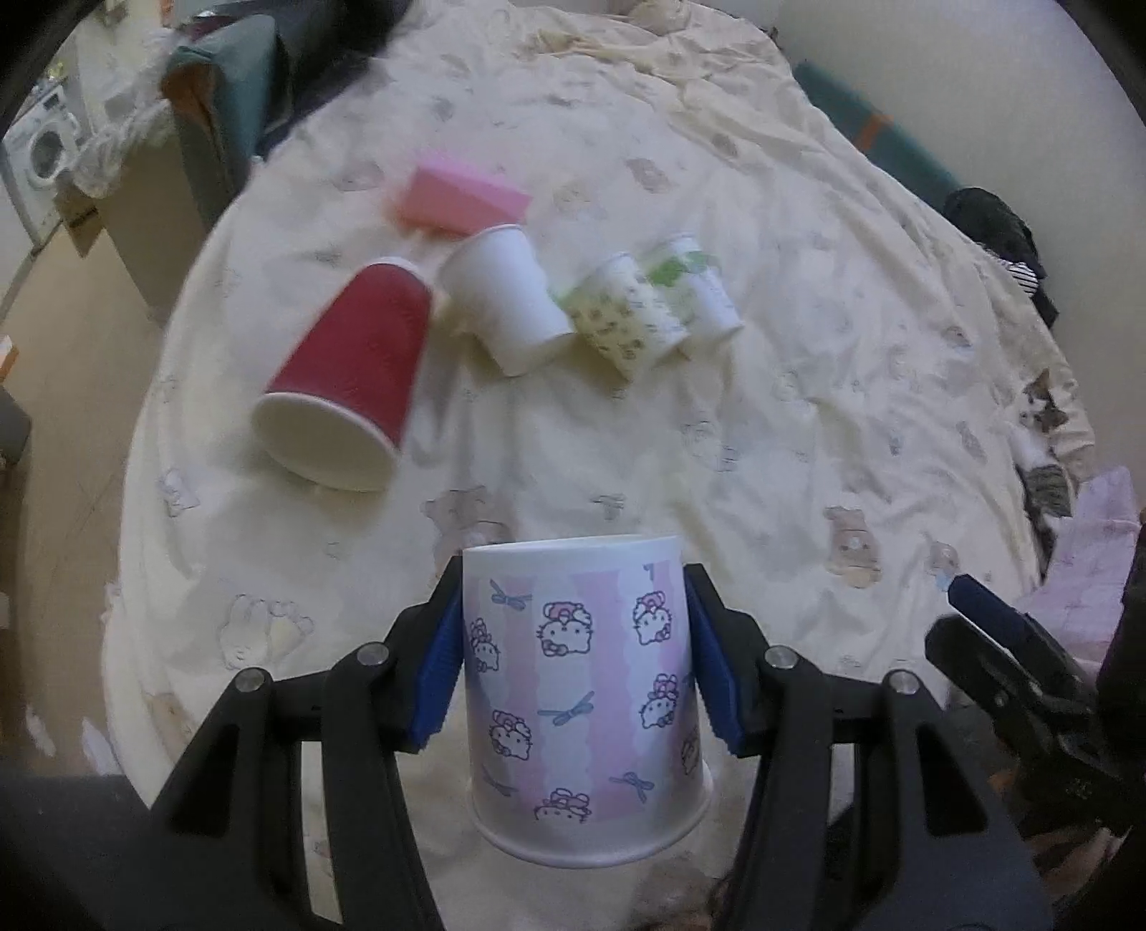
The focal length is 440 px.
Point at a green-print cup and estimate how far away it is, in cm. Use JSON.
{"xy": [618, 311], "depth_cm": 27.0}
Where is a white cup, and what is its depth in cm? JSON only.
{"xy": [495, 276], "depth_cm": 24.6}
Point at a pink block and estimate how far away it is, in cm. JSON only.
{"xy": [451, 195], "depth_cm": 29.4}
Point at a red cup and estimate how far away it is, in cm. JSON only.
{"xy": [328, 418], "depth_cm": 17.4}
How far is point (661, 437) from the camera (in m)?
0.30
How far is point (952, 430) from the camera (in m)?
0.40
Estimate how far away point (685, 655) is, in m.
0.09
